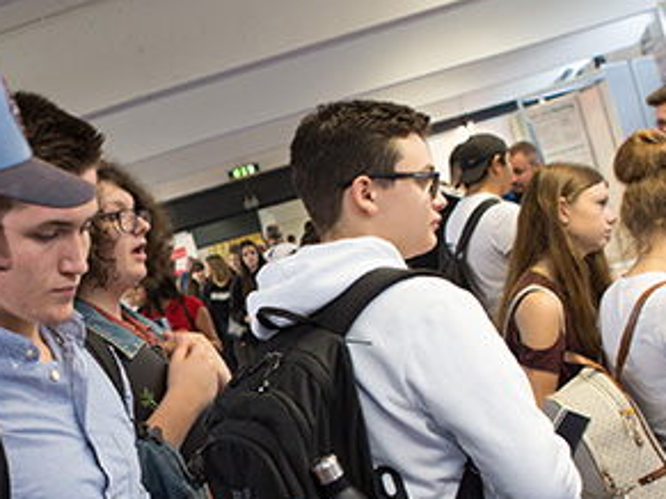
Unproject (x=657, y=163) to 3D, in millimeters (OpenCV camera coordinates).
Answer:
(824, -215, 2433)

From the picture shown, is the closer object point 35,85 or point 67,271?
point 67,271

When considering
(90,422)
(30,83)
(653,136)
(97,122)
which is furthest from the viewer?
(97,122)

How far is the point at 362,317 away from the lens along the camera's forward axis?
1539 millimetres

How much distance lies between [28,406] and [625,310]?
154cm

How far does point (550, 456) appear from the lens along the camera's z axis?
4.79 feet

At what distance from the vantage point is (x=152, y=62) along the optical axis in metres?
6.68

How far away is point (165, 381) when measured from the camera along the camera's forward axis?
2.04 metres

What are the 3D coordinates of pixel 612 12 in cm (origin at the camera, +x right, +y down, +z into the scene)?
(289, -246, 1001)

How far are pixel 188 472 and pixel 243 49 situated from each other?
5199 millimetres

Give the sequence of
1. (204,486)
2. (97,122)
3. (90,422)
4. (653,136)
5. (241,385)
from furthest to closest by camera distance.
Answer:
(97,122) > (653,136) > (204,486) > (241,385) > (90,422)

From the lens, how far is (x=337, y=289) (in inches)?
61.6

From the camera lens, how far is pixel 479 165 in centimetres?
424

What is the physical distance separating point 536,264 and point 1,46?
5556 millimetres

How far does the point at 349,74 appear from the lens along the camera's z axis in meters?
9.53

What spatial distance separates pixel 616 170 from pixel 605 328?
0.45 metres

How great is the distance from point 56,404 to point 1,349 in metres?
0.11

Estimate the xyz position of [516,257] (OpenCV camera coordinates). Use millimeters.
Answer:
(539, 28, 2763)

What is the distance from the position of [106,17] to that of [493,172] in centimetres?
378

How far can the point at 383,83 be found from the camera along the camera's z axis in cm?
945

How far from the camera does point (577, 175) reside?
2747mm

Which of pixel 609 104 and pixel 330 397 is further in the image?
pixel 609 104
